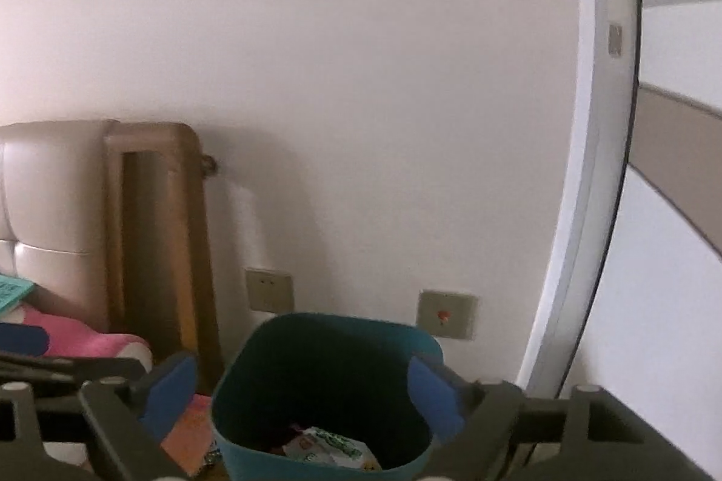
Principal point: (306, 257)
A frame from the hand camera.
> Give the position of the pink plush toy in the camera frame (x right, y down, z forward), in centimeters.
(-38.1, 13.5, 64.3)
